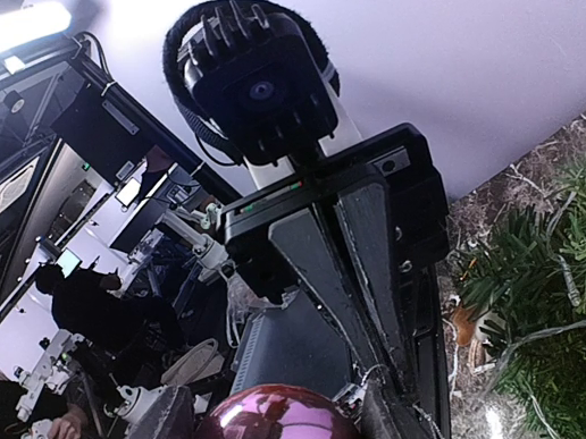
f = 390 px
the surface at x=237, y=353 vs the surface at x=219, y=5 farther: The surface at x=237, y=353
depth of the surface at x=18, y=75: 50 centimetres
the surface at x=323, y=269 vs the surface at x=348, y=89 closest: The surface at x=323, y=269
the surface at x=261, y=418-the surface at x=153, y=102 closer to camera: The surface at x=261, y=418
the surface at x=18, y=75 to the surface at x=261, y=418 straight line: 67 centimetres
